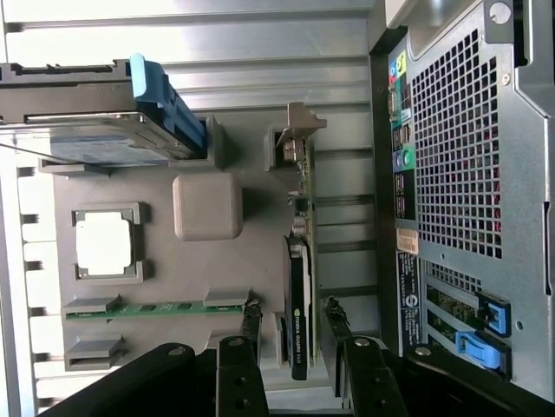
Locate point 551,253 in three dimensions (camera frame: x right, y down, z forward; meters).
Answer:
(0.104, 0.015, 0.128)

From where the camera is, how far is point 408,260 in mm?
278

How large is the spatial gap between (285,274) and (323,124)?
0.111 meters

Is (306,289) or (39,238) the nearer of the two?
(306,289)

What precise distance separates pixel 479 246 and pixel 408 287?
118 mm

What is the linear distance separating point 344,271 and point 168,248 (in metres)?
0.151

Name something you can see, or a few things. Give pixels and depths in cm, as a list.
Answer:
- hard drive [96, 131]: 15.2 cm
- memory stick [147, 308]: 27.2 cm
- grey tray [173, 278]: 28.6 cm
- computer case [460, 155]: 18.6 cm
- gpu [297, 278]: 21.2 cm
- processor [103, 243]: 26.7 cm

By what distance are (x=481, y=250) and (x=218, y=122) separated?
214 millimetres

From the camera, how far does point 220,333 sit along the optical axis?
288mm

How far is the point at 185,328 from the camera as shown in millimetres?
288

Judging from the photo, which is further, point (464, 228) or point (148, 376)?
point (464, 228)

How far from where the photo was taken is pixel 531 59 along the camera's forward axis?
0.459 feet

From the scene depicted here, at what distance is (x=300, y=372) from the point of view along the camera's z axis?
8.67 inches

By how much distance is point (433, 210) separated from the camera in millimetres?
219

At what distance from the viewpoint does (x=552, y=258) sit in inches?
5.05

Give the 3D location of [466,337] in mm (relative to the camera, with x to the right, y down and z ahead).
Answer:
(97, 64, 172)

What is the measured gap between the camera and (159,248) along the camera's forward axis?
11.20 inches

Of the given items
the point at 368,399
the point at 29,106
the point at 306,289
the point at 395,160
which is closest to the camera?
the point at 368,399
